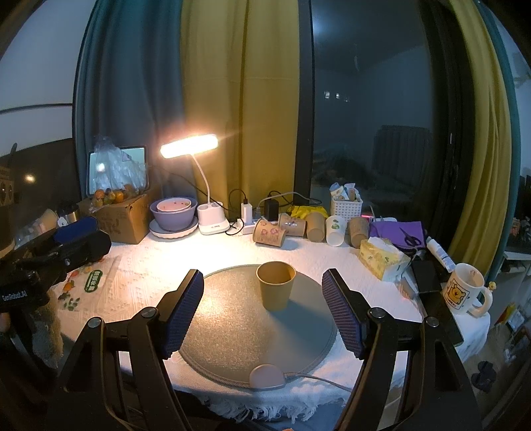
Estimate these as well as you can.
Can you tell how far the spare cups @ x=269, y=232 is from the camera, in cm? approx. 56.8 cm
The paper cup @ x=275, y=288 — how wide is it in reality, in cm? approx. 6.0 cm
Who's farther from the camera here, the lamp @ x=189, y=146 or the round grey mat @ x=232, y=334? the lamp
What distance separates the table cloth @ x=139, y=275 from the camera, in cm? approx. 42.5 cm
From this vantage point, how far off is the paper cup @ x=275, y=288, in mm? approx. 327 mm
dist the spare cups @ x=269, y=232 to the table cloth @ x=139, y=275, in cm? approx. 36.7 cm
